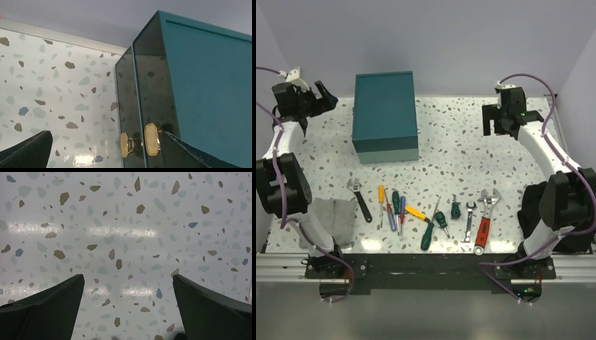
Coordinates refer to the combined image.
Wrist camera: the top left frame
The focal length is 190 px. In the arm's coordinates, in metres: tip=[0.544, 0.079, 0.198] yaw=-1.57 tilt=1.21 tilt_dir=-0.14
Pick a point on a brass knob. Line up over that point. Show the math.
Brass knob: pixel (152, 139)
Spot straight below the gripper: (70, 154)
Gap right in the picture ≈ 0.085 m
Gap up in the picture ≈ 0.013 m
Picture right, in the arm's axes = (cos(yaw), sin(yaw)) = (cos(-1.57), sin(-1.57)) = (0.001, -1.000)
Picture up, in the arm's axes = (-sin(yaw), cos(yaw)) = (1.000, 0.001)
Move = gap right × picture right + gap up × picture up = 0.085 × (0.001, -1.000) + 0.013 × (1.000, 0.001) = (0.013, -0.085) m
New position = tip + move = (0.544, 0.079) + (0.013, -0.085) = (0.557, -0.006) m
Distance to move = √(0.013² + (-0.085)²) = 0.086 m
Lined up to begin with (within 0.02 m)? 0.086 ≥ 0.02, so no
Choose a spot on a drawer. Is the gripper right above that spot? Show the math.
Drawer: pixel (126, 107)
Spot straight below the gripper: (70, 154)
Gap right in the picture ≈ 0.083 m
Gap up in the picture ≈ 0.081 m
Picture right, in the arm's axes = (cos(yaw), sin(yaw)) = (cos(-1.57), sin(-1.57)) = (0.001, -1.000)
Picture up, in the arm's axes = (-sin(yaw), cos(yaw)) = (1.000, 0.001)
Move = gap right × picture right + gap up × picture up = 0.083 × (0.001, -1.000) + 0.081 × (1.000, 0.001) = (0.081, -0.083) m
New position = tip + move = (0.544, 0.079) + (0.081, -0.083) = (0.625, -0.004) m
Distance to move = √(0.081² + (-0.083)²) = 0.116 m
Lined up (within 0.02 m)? 0.116 ≥ 0.02, so no
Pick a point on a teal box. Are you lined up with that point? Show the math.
Teal box: pixel (214, 93)
Spot straight below the gripper: (70, 154)
Gap right in the picture ≈ 0.158 m
Gap up in the picture ≈ 0.071 m
Picture right, in the arm's axes = (cos(yaw), sin(yaw)) = (cos(-1.57), sin(-1.57)) = (0.001, -1.000)
Picture up, in the arm's axes = (-sin(yaw), cos(yaw)) = (1.000, 0.001)
Move = gap right × picture right + gap up × picture up = 0.158 × (0.001, -1.000) + 0.071 × (1.000, 0.001) = (0.071, -0.158) m
New position = tip + move = (0.544, 0.079) + (0.071, -0.158) = (0.615, -0.079) m
Distance to move = √(0.071² + (-0.158)²) = 0.173 m
Lined up (within 0.02 m)? 0.173 ≥ 0.02, so no
